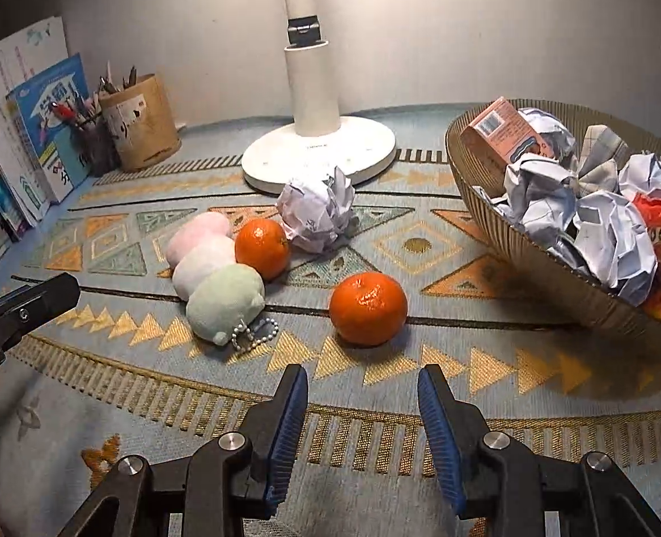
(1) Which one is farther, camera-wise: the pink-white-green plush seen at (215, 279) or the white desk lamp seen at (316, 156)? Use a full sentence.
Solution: Measured from the camera, the farther of the pink-white-green plush seen at (215, 279) and the white desk lamp seen at (316, 156) is the white desk lamp.
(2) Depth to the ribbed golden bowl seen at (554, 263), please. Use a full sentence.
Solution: Measured from the camera, the ribbed golden bowl seen at (554, 263) is 114 mm away.
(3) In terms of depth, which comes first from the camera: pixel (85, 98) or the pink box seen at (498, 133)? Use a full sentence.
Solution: Of pixel (85, 98) and the pink box seen at (498, 133), the one in front from the camera's view is the pink box seen at (498, 133).
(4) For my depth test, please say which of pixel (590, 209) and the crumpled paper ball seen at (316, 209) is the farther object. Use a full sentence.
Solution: Depth comparison of pixel (590, 209) and the crumpled paper ball seen at (316, 209): the farther is the crumpled paper ball seen at (316, 209).
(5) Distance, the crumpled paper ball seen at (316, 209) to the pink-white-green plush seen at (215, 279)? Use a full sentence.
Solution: The direct distance between the crumpled paper ball seen at (316, 209) and the pink-white-green plush seen at (215, 279) works out to 77 mm.
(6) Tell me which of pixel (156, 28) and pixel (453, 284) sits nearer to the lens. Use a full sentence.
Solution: Between pixel (156, 28) and pixel (453, 284), the one more in the foreground is pixel (453, 284).
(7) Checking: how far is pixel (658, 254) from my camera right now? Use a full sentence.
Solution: The z-distance from the camera to pixel (658, 254) is 121 mm.
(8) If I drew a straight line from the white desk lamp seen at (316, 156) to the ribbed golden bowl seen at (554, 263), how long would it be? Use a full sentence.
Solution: The Euclidean distance from the white desk lamp seen at (316, 156) to the ribbed golden bowl seen at (554, 263) measures 251 mm.
